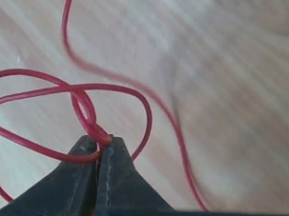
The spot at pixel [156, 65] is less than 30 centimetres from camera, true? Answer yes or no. Yes.
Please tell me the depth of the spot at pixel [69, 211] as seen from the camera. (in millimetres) Around 84 millimetres.
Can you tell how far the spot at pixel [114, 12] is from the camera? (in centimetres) Its depth is about 18.8 centimetres.
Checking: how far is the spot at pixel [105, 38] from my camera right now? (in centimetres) Estimated at 19.4 centimetres.
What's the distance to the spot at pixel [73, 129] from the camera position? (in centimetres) Roughly 21.7 centimetres.
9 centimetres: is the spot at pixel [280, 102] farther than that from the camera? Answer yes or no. Yes.
